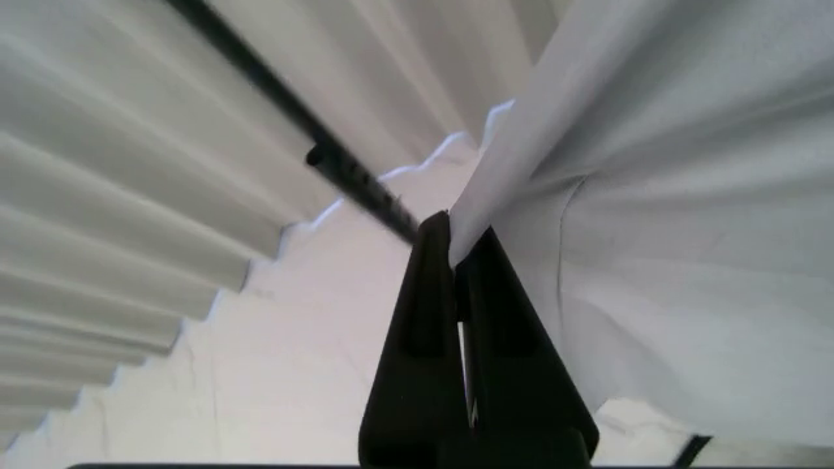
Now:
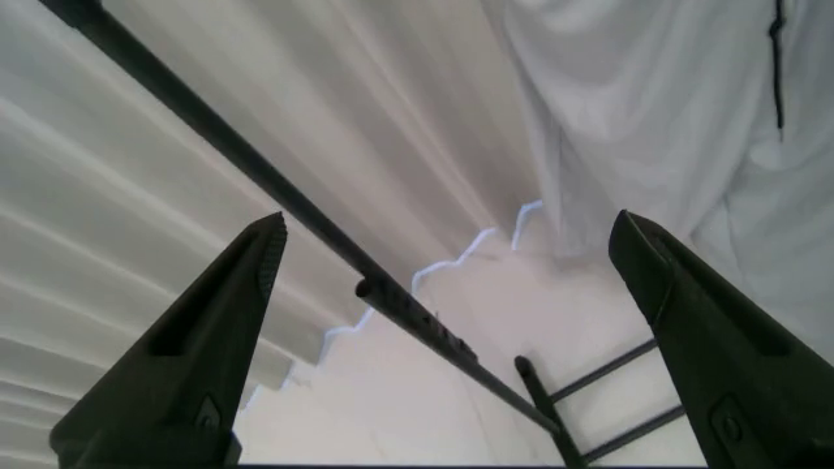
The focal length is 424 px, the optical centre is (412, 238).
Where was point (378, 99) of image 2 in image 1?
out of view
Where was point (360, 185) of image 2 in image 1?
[317, 72]
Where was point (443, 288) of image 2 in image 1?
[405, 192]
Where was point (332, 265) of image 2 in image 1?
[288, 162]
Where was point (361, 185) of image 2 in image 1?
[318, 72]
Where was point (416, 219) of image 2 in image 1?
[378, 116]
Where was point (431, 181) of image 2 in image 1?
[396, 73]
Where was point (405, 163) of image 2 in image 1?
[368, 49]
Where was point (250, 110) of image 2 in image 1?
out of view
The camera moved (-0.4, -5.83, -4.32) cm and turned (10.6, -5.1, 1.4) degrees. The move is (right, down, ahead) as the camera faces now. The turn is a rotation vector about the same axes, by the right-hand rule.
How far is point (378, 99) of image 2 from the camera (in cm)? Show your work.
Match in image 1: out of view, so can't triangulate
Estimated depth: about 97.0 cm
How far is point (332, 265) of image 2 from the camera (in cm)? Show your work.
Match in image 1: (288, 162)
Lens distortion: small
Without the rotation = (288, 162) rotated by (-10.6, 5.1, -1.4) degrees = (329, 245)
Disparity in y = 245 - 265 = -20 px
Pixels from centre = 245 - 238 = 7 px
Depth = (focal length * move down - pixels from centre * move ahead) / disparity = (424 * (-5.83) - 7 * (-4.32)) / (-20) = (-2471.92 - (-30.24)) / (-20) = -2441.68 / (-20) = 122.1 cm
